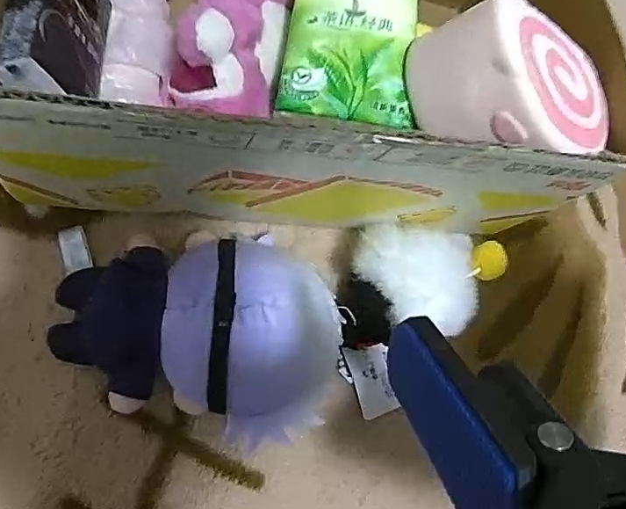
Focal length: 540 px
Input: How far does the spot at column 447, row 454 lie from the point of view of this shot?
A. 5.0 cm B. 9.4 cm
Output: B
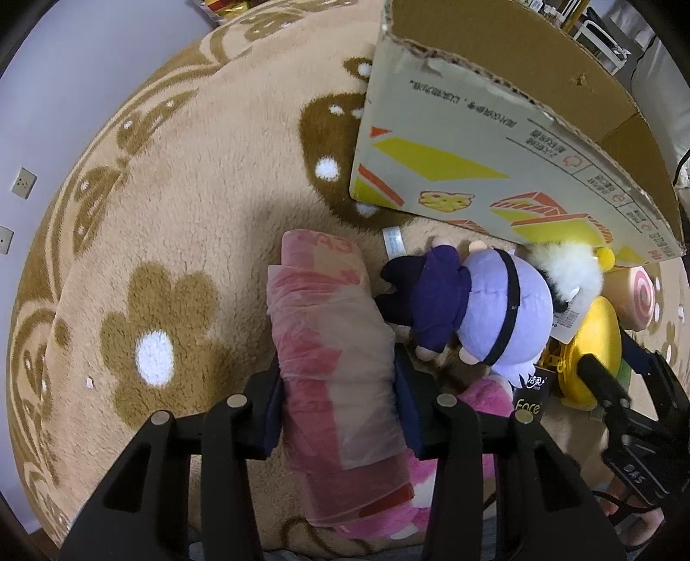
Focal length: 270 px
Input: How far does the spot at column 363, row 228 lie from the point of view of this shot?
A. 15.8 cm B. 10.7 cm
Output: A
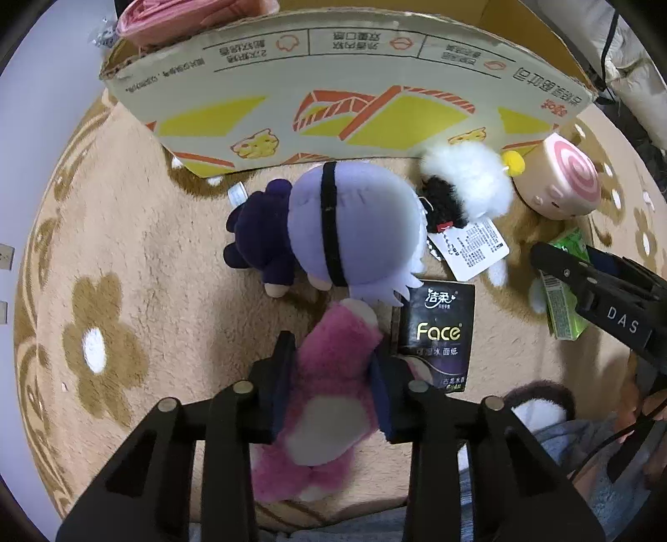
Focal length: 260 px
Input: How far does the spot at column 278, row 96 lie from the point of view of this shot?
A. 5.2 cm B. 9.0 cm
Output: B
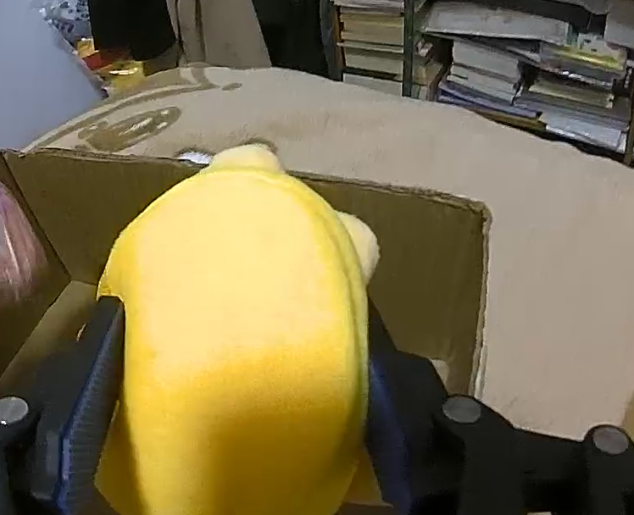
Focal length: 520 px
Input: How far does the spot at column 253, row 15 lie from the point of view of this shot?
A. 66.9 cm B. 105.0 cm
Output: B
